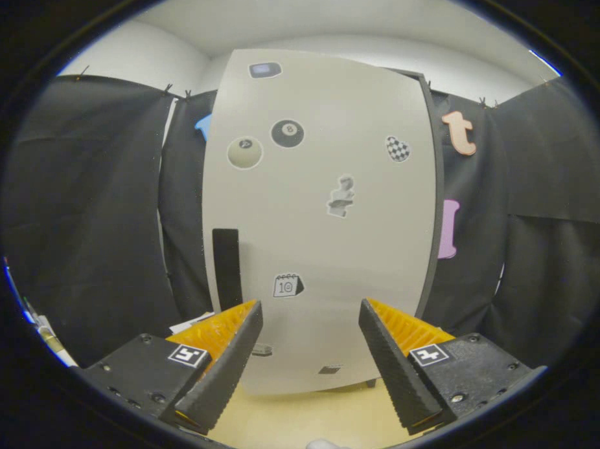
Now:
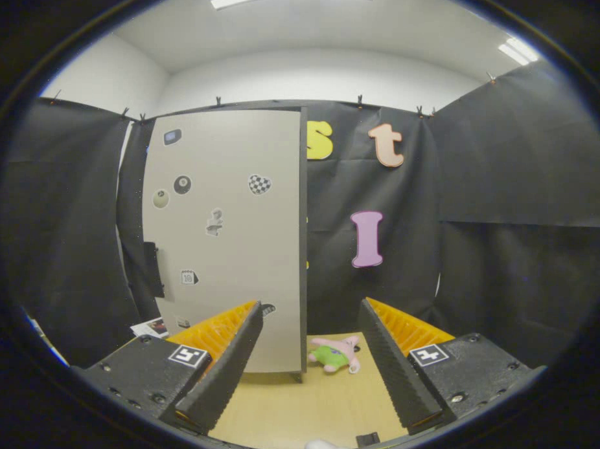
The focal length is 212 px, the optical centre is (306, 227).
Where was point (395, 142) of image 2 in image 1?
[467, 130]
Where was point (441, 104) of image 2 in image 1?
[502, 98]
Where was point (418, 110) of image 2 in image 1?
[482, 101]
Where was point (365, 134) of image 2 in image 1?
[439, 120]
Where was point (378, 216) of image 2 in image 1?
[456, 205]
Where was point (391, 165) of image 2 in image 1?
[465, 154]
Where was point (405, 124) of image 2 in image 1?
[472, 114]
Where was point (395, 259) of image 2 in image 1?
[465, 252]
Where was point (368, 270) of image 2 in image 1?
[442, 262]
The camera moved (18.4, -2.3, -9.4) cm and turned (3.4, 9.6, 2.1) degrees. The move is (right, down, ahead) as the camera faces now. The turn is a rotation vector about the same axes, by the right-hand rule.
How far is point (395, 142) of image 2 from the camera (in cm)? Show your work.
In image 1: (467, 130)
Lens distortion: too large to triangulate
Depth ≈ 98.8 cm
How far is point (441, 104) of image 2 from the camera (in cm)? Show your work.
In image 1: (502, 98)
Lens distortion: too large to triangulate
Depth ≈ 95.7 cm
